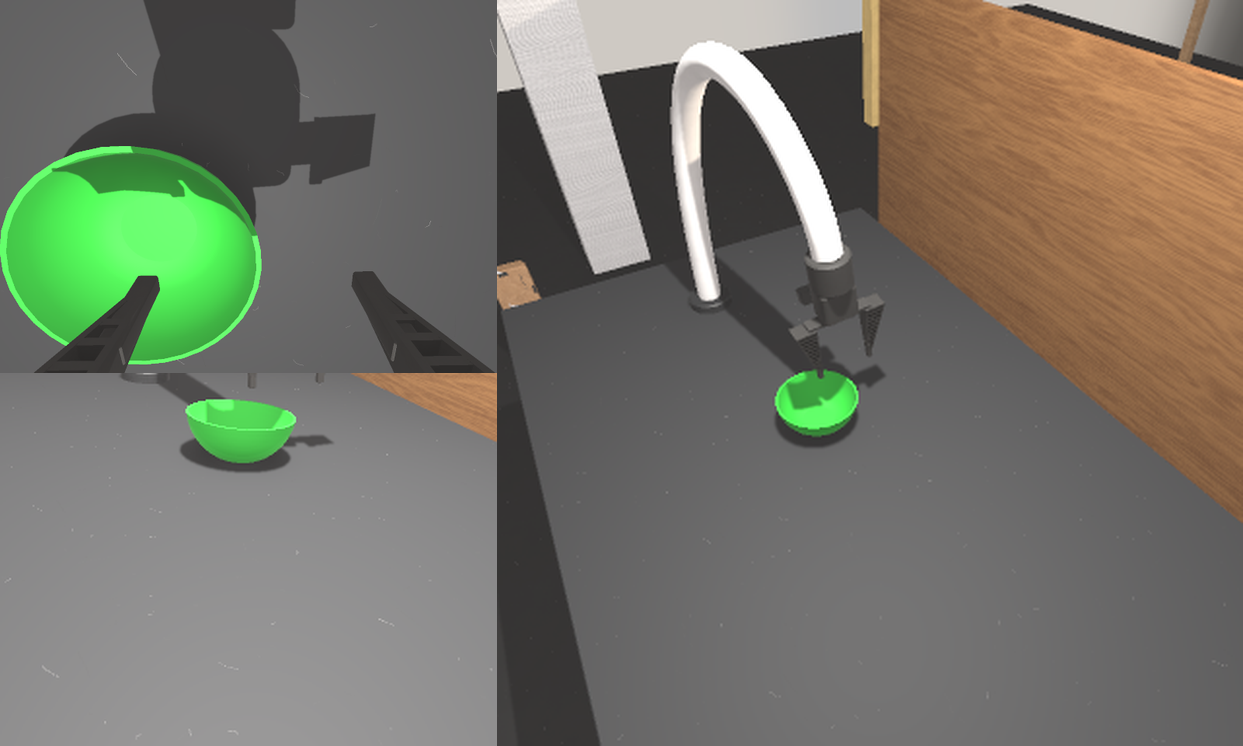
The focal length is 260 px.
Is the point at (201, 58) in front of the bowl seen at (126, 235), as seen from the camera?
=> yes
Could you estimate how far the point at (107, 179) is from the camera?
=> That's 16.7 centimeters.
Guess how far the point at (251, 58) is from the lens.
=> Roughly 16.8 centimeters.
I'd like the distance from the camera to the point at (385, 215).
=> 21.1 centimeters, roughly.
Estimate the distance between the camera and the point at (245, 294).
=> The camera is 16.3 centimeters from the point at (245, 294).
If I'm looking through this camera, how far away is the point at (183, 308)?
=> That's 19.1 centimeters.
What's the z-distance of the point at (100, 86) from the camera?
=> Looks like 16.6 centimeters.
